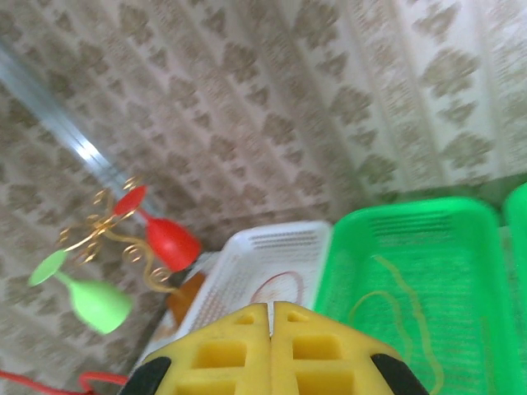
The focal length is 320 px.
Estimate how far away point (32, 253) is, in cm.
69.1
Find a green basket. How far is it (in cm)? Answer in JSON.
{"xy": [441, 242], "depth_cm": 56.6}
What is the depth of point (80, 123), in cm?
77.1
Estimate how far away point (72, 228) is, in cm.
76.3
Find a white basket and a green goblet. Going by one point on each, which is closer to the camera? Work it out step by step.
White basket: at (269, 263), depth ≈ 76.0 cm
Green goblet: at (101, 306), depth ≈ 60.2 cm
Compare the depths: 60.2 < 76.0
Answer: green goblet
